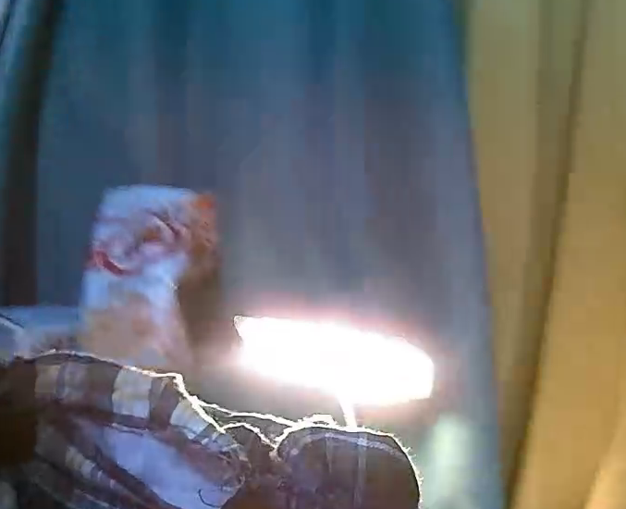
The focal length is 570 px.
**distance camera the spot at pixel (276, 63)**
roughly 57.5 centimetres

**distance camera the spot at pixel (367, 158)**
roughly 50.5 centimetres

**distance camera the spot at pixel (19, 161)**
roughly 71.9 centimetres

